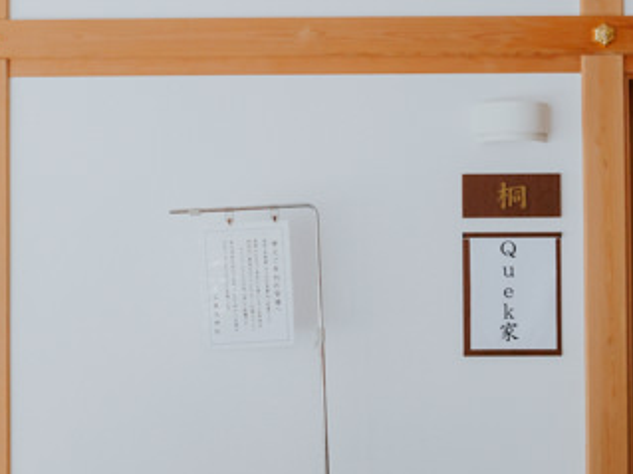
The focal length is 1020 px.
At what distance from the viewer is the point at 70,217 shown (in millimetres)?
3178

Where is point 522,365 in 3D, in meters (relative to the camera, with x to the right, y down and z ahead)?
(0.64, 0.41, 3.37)

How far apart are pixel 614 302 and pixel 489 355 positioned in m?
0.42

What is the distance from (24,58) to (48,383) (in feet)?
3.42

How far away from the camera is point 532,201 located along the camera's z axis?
11.0ft

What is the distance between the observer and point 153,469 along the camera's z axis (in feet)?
10.5

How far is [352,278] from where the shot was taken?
10.8 ft

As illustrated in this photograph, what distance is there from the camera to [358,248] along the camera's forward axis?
3304mm

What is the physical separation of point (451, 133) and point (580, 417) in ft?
3.25

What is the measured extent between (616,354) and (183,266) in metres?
1.39

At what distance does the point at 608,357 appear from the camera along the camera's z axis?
337cm

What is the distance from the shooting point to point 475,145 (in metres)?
3.34

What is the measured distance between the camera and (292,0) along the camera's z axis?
328 cm

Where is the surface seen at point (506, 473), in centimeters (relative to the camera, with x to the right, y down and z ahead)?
(59, 75, 336)

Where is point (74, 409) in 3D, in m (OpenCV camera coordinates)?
(-0.77, 0.55, 3.18)

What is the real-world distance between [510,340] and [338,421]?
2.00 ft

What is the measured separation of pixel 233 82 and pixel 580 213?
1187 mm

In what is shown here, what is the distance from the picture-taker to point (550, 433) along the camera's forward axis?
11.1 ft
